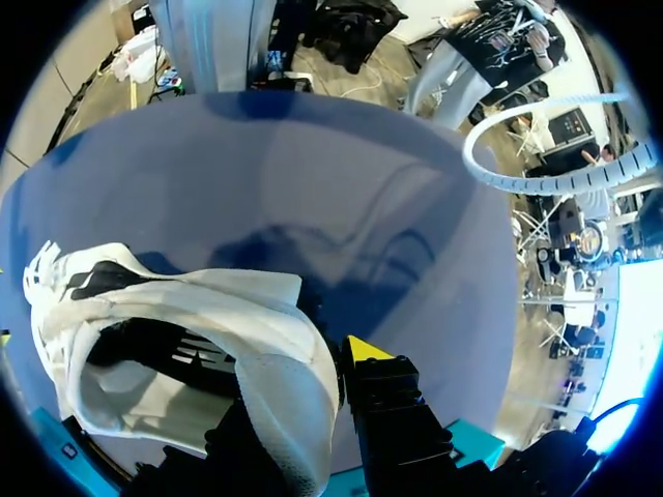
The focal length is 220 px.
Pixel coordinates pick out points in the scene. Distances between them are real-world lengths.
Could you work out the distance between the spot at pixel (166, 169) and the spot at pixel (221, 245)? Roughly 13.8 centimeters.
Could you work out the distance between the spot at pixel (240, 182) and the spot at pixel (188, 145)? Roughly 10.5 centimeters.
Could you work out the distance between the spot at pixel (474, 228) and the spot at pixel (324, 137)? Roughly 32.5 centimeters.
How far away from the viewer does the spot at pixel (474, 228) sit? Approximately 36.2 centimeters.
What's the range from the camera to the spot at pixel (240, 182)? Depth: 24.4 centimeters.
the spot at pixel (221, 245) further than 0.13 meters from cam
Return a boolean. True
